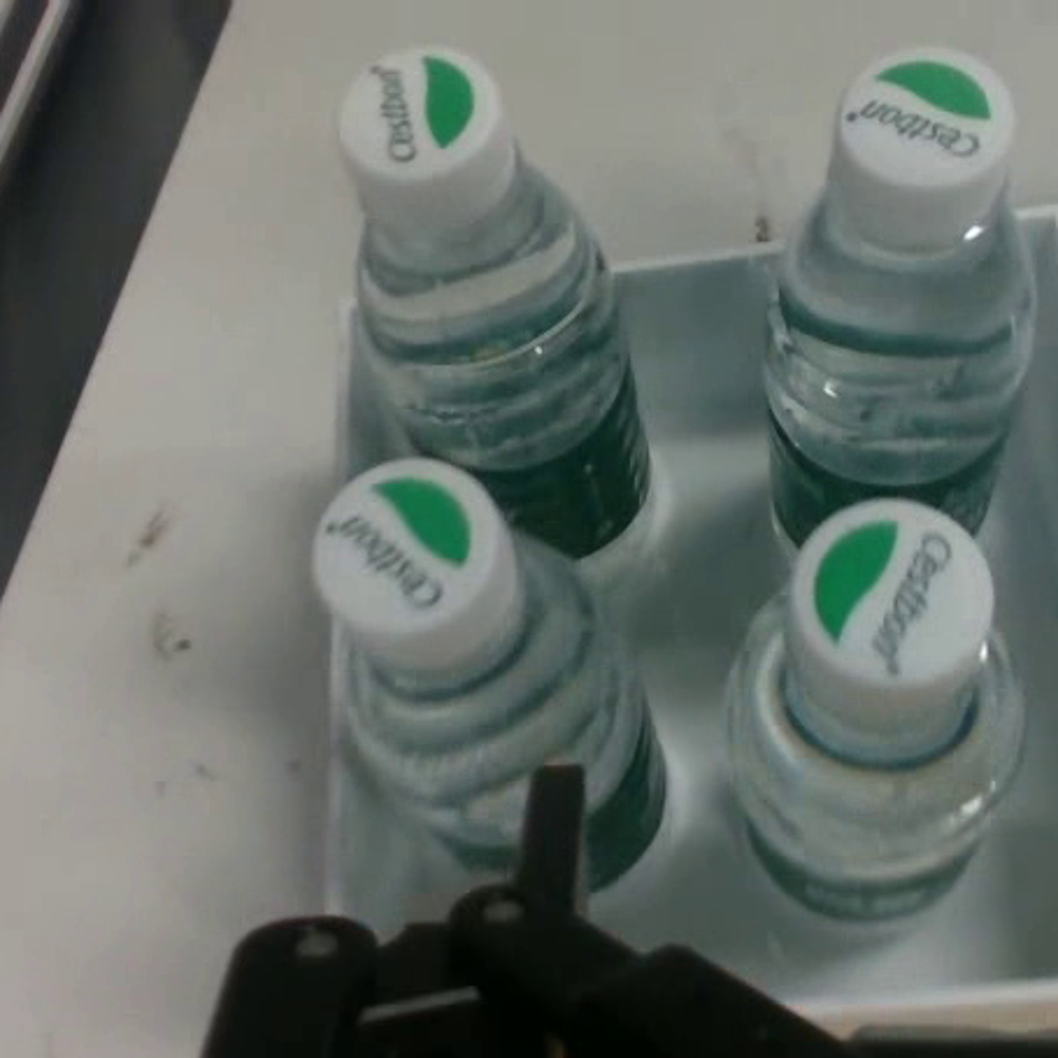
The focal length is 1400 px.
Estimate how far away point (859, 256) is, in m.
0.271
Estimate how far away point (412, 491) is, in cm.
23.0
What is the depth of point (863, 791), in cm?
25.4
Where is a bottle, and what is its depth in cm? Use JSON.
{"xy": [901, 315], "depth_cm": 27.9}
